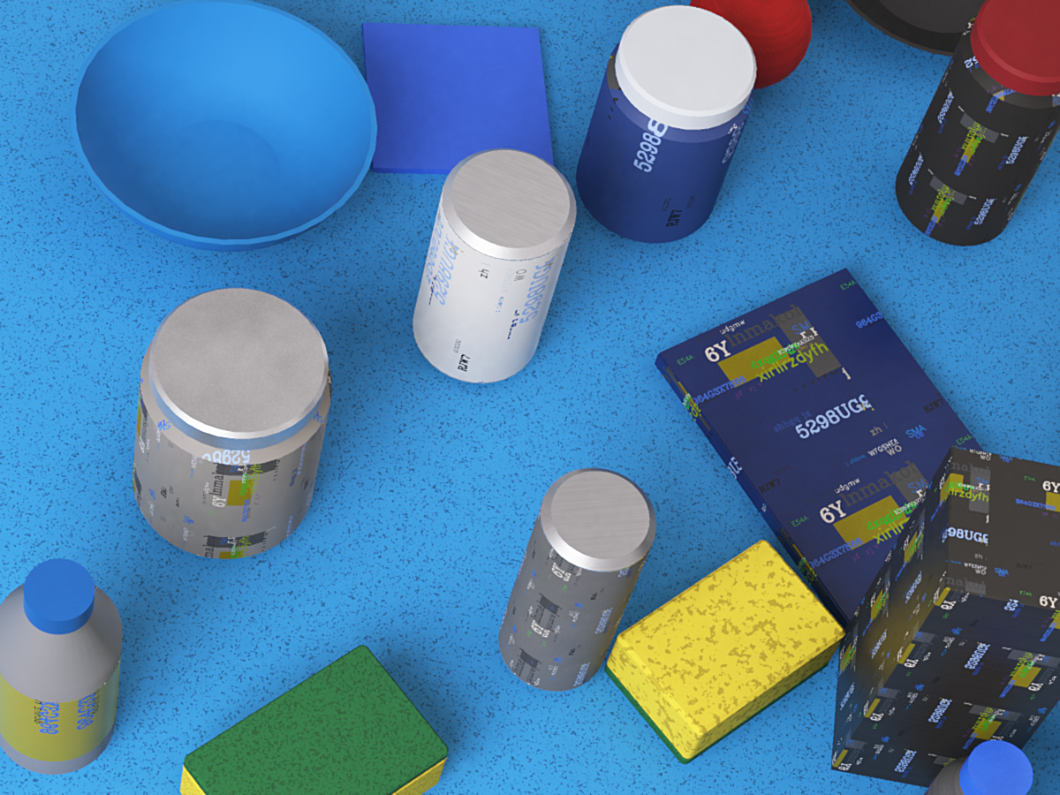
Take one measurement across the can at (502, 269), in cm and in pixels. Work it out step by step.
Actual size ≈ 6.4 cm
Edges: (429, 246), (554, 285)
Size in pixels = √((554 − 429)² + (285 − 246)²) = 131 px
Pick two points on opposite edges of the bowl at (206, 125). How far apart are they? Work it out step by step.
Actual size ≈ 15.7 cm
Edges: (71, 125), (376, 125)
Size in pixels = 376 − 71 = 305 px
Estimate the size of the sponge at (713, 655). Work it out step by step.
Actual size ≈ 10.3 cm
Edges: (637, 710), (809, 589)
Size in pixels = √((809 − 637)² + (710 − 589)²) = 210 px
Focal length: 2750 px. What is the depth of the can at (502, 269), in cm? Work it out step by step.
Distance = focal length × actual size / size in pixels = 2750 × 6.4 / 131 = 134.4 cm
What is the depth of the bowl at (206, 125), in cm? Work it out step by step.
Distance = focal length × actual size / size in pixels = 2750 × 15.7 / 305 = 141.6 cm
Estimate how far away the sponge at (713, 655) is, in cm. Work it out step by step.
Distance = focal length × actual size / size in pixels = 2750 × 10.3 / 210 = 134.9 cm
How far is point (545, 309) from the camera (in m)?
1.38
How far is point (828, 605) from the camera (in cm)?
137.9
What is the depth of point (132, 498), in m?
1.35
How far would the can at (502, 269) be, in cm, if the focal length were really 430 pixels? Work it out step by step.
Distance = focal length × actual size / size in pixels = 430 × 6.4 / 131 = 21.0 cm
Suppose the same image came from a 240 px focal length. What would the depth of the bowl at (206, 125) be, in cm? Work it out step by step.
Distance = focal length × actual size / size in pixels = 240 × 15.7 / 305 = 12.4 cm
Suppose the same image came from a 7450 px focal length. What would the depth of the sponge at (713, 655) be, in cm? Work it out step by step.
Distance = focal length × actual size / size in pixels = 7450 × 10.3 / 210 = 365.4 cm
